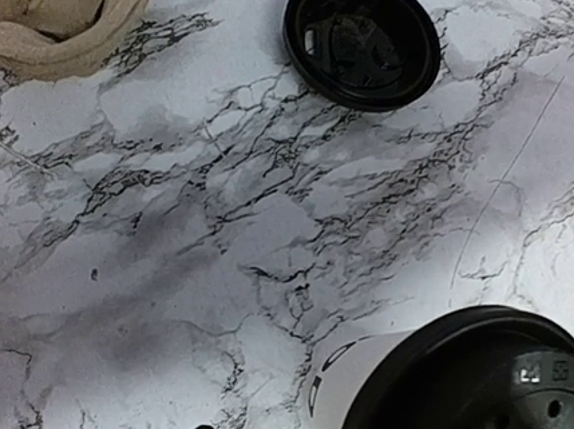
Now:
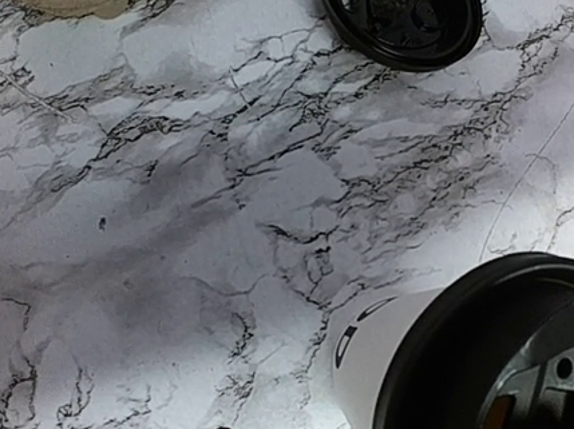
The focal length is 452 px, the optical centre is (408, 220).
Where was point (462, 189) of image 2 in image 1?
[430, 219]
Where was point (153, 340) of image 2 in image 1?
[150, 381]
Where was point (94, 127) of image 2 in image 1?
[79, 183]
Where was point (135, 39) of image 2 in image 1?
[112, 95]
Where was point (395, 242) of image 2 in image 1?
[369, 275]
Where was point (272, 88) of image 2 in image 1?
[244, 137]
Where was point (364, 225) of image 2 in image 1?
[339, 261]
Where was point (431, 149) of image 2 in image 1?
[398, 183]
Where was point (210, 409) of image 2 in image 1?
out of view
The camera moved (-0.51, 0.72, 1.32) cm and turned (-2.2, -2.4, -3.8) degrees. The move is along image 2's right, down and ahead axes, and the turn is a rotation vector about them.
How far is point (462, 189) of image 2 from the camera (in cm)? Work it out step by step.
Match in image 1: (430, 219)
Lens distortion: small
Corrected for the turn = (430, 219) rotated by (2.2, 2.4, 3.8) degrees = (450, 204)
Disparity in y = 204 − 189 = 15 px
Pixels from centre = 204 − 220 = -16 px
Depth = (focal length × move down − pixels from centre × move ahead) / disparity = (452 × 0.72 − (-16) × 1.32) / 15 = (325.44 − (-21.12)) / 15 = 346.56 / 15 = 23.1 cm
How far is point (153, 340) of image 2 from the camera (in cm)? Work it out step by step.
Match in image 1: (150, 381)
Lens distortion: too large to triangulate
Depth by eye ≈ 16.5 cm
